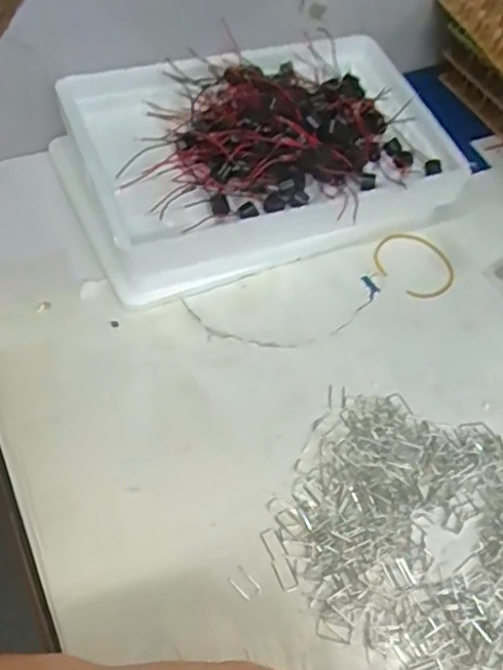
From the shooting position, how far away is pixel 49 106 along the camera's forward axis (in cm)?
47.5

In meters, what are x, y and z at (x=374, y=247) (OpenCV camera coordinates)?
(0.084, -0.060, 0.454)

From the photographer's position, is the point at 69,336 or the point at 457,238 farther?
the point at 457,238

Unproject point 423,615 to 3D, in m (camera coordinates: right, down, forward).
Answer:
(0.083, 0.134, 0.306)

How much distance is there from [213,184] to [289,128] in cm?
6.2

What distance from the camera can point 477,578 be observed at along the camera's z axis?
317 mm

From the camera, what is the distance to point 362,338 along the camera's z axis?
1.332ft

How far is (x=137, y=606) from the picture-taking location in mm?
300

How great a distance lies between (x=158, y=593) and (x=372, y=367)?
178 mm

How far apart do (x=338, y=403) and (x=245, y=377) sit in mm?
56

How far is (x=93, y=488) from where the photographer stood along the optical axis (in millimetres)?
332

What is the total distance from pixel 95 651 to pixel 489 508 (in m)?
0.208

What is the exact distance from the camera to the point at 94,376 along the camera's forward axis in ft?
1.234

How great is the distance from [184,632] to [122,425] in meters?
0.115

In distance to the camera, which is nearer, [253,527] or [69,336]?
[253,527]

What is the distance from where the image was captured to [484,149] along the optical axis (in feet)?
1.736

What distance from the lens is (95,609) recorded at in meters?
0.296

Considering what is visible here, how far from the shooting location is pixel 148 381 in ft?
1.239

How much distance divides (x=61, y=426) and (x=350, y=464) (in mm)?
157

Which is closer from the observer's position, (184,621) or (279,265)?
(184,621)

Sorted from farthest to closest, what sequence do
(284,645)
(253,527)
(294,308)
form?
(294,308), (253,527), (284,645)

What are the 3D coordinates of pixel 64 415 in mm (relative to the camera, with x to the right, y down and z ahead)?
(-102, 44, 358)

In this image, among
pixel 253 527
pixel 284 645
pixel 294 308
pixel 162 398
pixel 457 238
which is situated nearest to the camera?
pixel 284 645
